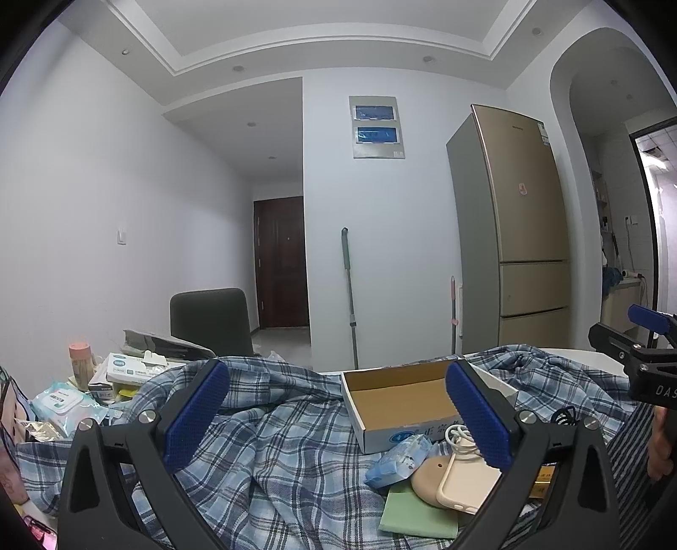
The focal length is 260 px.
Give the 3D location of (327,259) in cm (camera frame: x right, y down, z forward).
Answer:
(-6.3, -15.6, 152.1)

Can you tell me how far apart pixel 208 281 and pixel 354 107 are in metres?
2.280

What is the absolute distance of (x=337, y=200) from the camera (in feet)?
4.940

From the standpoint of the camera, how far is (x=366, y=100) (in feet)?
4.756

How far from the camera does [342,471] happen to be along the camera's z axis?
0.223 metres

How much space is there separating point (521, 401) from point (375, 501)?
1.004 feet

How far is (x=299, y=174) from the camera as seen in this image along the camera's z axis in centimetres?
384.4

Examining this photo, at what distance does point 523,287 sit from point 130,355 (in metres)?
1.456

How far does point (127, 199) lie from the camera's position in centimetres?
131.9

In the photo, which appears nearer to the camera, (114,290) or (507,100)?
(114,290)

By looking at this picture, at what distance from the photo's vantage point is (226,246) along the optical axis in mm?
3171

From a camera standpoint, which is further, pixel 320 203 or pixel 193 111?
pixel 193 111

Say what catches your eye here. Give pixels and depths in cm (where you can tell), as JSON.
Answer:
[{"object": "blue tissue pack", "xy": [398, 461], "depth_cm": 20.4}, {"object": "pink-lidded jar", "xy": [81, 360]}, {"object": "rumpled blue plaid shirt", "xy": [275, 449], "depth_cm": 27.9}, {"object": "beige phone case", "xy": [466, 482], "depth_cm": 16.6}, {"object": "dark chair", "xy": [210, 322], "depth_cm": 98.6}]

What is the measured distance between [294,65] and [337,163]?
92.8 cm

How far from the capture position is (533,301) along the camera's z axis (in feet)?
3.275

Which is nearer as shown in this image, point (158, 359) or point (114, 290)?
point (158, 359)

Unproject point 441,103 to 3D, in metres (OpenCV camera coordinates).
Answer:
(0.744, -1.318, 1.437)

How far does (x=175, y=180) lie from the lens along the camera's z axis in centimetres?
192.1
